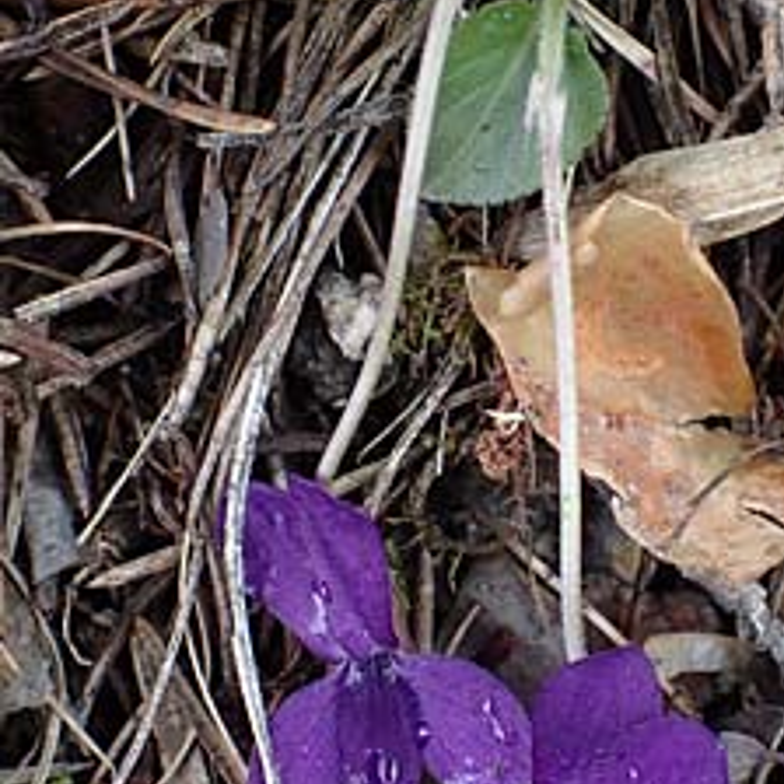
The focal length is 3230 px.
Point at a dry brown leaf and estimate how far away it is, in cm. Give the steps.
Position in the image: (663, 397)
Edge pixels: (540, 260), (782, 558)
Apparent size = √((782 − 540)² + (558 − 260)²) = 384 px
Actual size ≈ 1.9 cm
Depth = focal length × actual size / apparent size = 3230 × 1.9 / 384 = 16.0 cm
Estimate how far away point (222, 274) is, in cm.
16.4
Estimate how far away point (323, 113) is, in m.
0.162
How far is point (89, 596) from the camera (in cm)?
16.8
